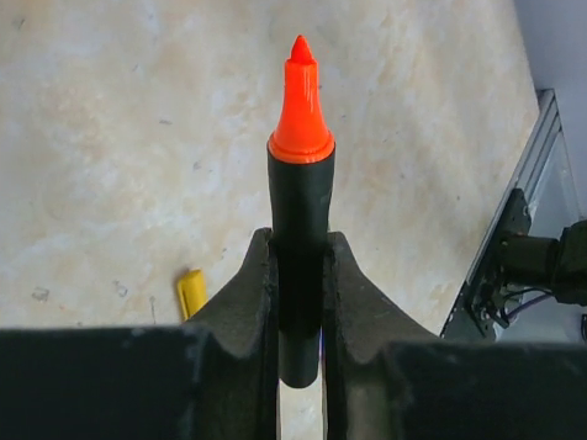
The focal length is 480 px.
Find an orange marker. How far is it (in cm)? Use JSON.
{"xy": [301, 147], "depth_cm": 10.6}
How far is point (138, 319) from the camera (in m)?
0.26
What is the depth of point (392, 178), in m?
0.43
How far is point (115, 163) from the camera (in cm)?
24.3
